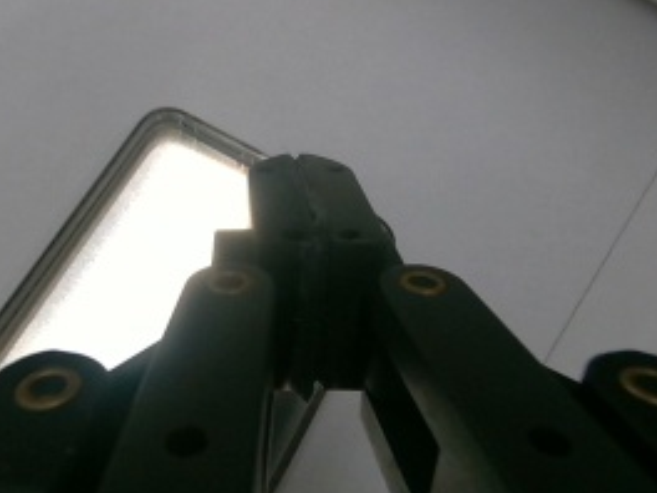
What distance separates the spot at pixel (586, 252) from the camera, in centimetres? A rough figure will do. It's 17cm away.
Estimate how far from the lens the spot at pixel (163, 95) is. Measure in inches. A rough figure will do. Approximately 6in.
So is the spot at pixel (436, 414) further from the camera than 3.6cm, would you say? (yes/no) Yes
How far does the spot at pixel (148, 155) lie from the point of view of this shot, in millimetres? 151mm, roughly.
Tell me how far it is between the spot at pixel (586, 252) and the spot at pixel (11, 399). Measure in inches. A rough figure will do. Somewhere around 6in.
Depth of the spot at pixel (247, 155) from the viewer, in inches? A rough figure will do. 6in, roughly.
